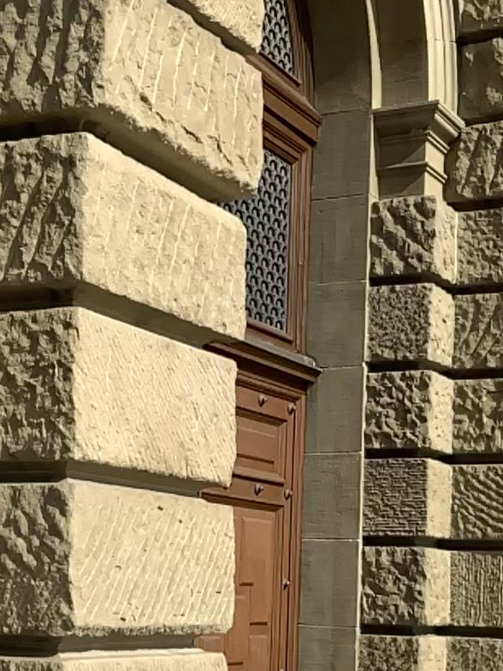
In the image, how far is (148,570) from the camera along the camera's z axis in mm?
4135

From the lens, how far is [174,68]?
443 cm

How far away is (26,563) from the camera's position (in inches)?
154

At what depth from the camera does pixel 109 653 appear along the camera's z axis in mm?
3988

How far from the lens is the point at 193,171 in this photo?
176 inches

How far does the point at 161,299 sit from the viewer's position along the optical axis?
4.32 metres

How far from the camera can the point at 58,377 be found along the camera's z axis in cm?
399
